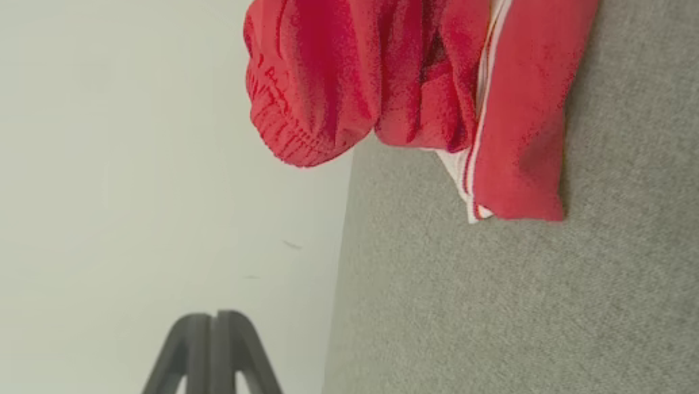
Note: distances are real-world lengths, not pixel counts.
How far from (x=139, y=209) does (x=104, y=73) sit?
0.117 metres

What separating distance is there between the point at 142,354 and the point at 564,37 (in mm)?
520

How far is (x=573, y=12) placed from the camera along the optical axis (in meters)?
0.212

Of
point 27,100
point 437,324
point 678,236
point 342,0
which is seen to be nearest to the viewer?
point 678,236

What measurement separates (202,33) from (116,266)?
21.7cm

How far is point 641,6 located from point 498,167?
55 millimetres

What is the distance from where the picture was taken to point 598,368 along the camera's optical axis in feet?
0.646

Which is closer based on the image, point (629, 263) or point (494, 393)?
point (629, 263)

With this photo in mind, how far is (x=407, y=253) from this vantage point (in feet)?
1.083

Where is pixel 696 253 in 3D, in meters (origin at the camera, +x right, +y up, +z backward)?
(0.083, -0.015, -0.173)

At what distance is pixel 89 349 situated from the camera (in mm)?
603

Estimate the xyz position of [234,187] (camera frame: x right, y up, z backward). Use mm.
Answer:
(-102, 9, -595)

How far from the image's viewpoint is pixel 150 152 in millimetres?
568

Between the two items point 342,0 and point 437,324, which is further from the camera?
point 437,324

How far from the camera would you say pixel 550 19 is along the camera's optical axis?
0.214 meters

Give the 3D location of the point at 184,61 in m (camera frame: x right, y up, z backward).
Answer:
(-0.135, 0.111, -0.555)

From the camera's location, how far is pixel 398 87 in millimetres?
234

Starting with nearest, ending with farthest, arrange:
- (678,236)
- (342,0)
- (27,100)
1. (678,236)
2. (342,0)
3. (27,100)

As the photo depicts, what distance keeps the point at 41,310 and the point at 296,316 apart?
0.247 metres

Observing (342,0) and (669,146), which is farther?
(342,0)

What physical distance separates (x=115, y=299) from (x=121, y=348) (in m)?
0.053

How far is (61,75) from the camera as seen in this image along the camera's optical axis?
1.751 ft

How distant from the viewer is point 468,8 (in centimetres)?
22.5
